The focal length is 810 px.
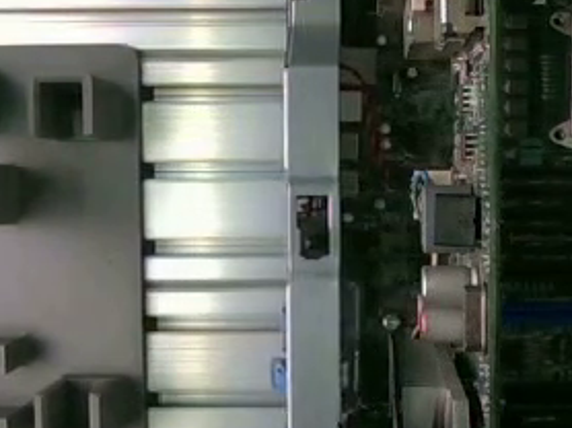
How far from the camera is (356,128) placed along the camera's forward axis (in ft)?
1.266

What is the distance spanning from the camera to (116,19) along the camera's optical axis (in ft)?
1.401

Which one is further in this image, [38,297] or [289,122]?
[38,297]

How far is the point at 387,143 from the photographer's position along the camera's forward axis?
38.6cm

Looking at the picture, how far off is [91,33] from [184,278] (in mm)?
134

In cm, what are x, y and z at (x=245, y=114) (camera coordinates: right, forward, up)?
(-2.0, 42.0, 5.1)

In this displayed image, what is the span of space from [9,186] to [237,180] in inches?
4.44

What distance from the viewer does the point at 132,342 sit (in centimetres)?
42.8

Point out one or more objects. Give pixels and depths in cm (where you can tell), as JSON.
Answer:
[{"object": "gpu", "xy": [445, 221]}, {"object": "case wall", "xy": [315, 116], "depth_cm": 25.0}]

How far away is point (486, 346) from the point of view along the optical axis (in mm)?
130

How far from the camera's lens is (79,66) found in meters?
0.427

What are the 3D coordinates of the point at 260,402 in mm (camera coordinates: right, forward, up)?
(-12, 425, -97)

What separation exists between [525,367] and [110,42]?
0.877ft

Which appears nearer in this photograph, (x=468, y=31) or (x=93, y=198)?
(x=468, y=31)

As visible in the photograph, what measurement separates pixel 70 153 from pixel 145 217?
0.049 metres

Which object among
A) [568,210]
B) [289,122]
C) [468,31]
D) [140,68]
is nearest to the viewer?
[468,31]

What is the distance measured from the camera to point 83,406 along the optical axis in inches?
16.41

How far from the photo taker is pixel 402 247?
15.53 inches
